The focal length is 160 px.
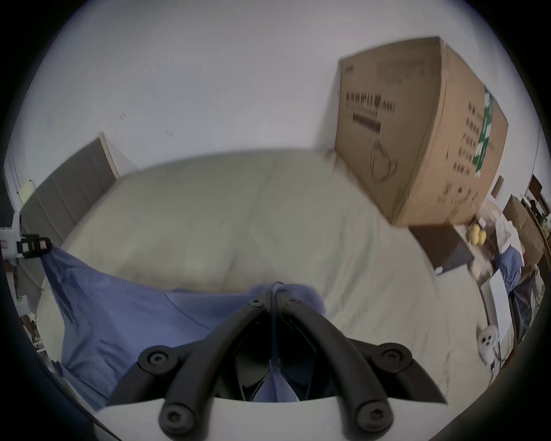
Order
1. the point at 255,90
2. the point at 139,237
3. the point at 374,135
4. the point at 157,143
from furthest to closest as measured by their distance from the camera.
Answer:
the point at 157,143, the point at 255,90, the point at 374,135, the point at 139,237

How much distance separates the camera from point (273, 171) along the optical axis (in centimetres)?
61.0

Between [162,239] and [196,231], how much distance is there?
4.01 inches

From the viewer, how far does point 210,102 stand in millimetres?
636

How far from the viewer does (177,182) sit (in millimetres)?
594

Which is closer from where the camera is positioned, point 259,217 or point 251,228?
point 251,228

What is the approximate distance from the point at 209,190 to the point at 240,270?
334mm

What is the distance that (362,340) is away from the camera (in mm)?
198

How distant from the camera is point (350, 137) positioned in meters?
0.582

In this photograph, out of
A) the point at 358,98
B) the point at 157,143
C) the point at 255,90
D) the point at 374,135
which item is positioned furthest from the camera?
the point at 157,143

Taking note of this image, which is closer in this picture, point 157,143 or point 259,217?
point 259,217

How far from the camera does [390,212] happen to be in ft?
1.220

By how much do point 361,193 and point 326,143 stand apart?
45.0 centimetres

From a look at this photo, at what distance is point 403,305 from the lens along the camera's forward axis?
0.227 metres

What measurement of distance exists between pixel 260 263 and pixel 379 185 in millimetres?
406

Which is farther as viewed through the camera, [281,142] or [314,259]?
[281,142]

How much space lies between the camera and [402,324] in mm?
201

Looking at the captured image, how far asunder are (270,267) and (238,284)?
7.1cm

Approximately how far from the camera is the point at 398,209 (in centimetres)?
34.2

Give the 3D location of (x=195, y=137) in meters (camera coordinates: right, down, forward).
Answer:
(-0.440, -0.463, 0.756)

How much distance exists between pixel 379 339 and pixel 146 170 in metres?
1.245

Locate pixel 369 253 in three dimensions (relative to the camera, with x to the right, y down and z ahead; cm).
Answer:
(21.3, 7.4, 32.5)

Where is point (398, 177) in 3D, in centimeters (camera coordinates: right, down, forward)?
(31.2, -11.1, 33.0)
